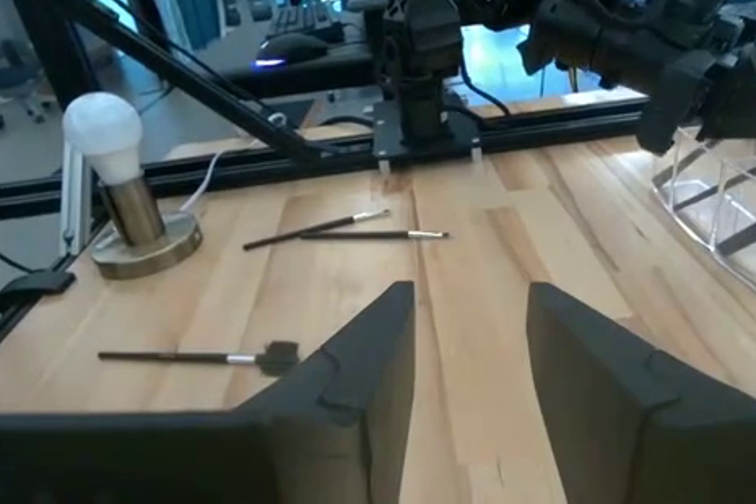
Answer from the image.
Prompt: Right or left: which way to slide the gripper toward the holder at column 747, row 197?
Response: I'd say right.

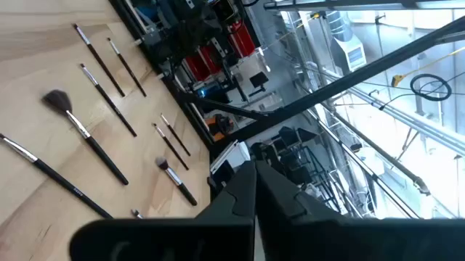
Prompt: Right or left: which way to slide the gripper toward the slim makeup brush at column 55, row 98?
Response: I'd say left.

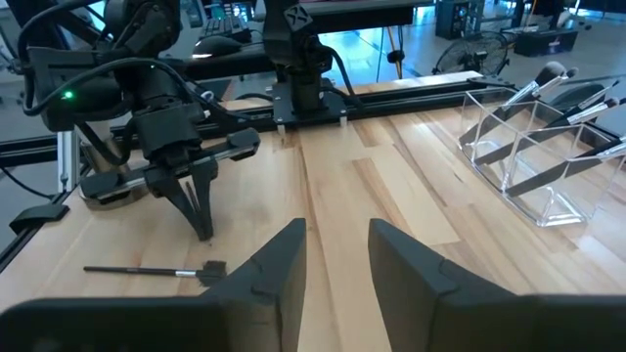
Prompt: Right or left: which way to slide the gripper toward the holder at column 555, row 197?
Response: I'd say right.

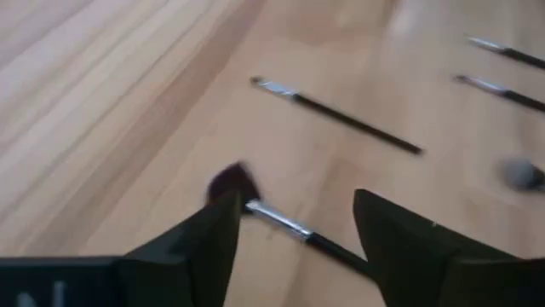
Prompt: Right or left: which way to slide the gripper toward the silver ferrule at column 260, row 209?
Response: I'd say left.

